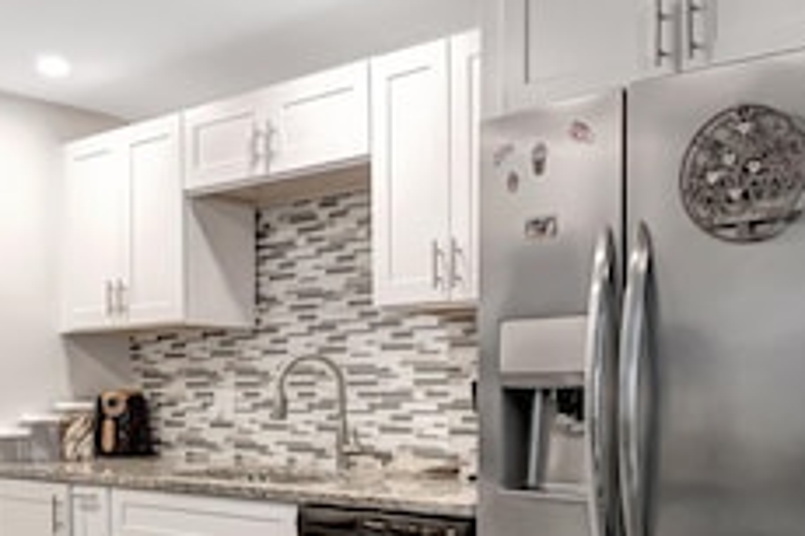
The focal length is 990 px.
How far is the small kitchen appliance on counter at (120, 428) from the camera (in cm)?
425.8
